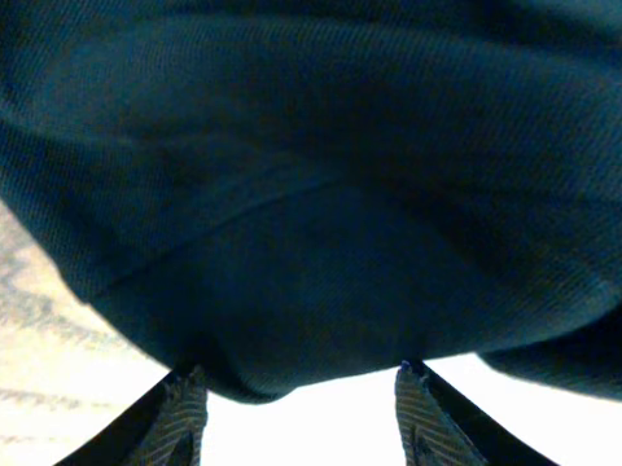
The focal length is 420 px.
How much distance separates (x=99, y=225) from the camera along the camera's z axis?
9.8 cm

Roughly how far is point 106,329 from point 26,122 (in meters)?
0.06

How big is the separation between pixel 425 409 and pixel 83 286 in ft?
0.26

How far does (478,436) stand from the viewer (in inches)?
2.40

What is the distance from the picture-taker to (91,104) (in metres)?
0.09

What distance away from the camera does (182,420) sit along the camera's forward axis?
0.252ft

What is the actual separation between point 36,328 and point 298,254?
0.08 m

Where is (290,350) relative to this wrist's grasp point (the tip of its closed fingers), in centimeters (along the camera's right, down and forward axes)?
(-0.2, -0.5, 0.9)

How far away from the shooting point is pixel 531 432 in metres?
0.13

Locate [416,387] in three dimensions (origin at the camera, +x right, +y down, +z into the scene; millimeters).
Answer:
(20, 30, 81)

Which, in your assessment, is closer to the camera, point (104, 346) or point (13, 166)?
point (13, 166)

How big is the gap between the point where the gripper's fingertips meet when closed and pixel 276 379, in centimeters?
1.1

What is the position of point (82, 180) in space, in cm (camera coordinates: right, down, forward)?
(-5.3, -1.2, 9.6)

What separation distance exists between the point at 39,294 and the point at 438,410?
106 mm

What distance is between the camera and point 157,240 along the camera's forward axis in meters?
0.10

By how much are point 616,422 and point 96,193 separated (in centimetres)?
15.8

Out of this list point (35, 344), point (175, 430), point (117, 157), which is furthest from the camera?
point (35, 344)

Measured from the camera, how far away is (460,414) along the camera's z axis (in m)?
0.07

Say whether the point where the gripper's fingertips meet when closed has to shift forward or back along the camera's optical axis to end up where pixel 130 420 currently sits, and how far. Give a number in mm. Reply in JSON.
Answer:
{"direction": "back", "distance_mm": 30}

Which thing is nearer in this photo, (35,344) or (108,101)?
(108,101)

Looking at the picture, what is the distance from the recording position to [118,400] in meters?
0.12

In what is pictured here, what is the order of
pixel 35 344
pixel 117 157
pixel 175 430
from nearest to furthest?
1. pixel 175 430
2. pixel 117 157
3. pixel 35 344

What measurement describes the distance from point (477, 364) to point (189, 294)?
8.2cm

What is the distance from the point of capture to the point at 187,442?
0.269ft

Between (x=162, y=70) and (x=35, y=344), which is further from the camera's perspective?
(x=35, y=344)

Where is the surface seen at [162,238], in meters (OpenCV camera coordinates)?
(-0.036, 0.001, 0.101)

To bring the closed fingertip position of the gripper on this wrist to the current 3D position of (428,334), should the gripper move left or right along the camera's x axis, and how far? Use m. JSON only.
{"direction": "right", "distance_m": 0.031}
